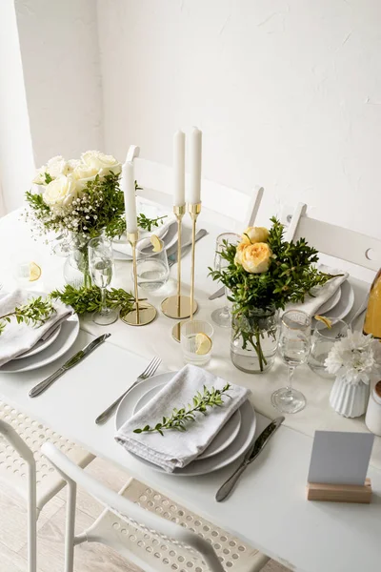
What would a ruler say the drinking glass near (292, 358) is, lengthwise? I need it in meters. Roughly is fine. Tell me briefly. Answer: About 0.2 metres.
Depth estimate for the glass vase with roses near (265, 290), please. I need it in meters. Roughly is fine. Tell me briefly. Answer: Estimated at 1.7 metres.
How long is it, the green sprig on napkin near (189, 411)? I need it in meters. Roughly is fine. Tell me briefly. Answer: Around 0.2 metres, longest side.
